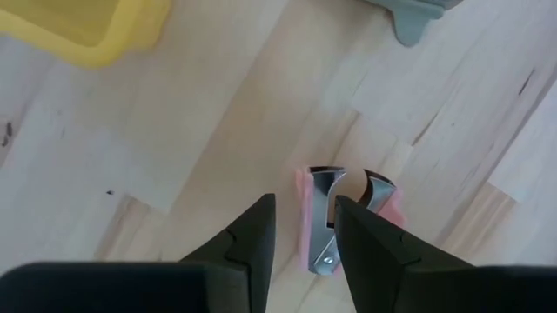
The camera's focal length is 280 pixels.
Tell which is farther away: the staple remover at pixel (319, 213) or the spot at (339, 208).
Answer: the staple remover at pixel (319, 213)
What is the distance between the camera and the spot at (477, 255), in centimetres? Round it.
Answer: The depth is 15 centimetres.
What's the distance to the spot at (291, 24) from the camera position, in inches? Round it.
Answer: About 5 inches from the camera.
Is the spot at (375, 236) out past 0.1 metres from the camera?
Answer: No.
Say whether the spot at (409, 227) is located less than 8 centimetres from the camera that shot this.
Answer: No.
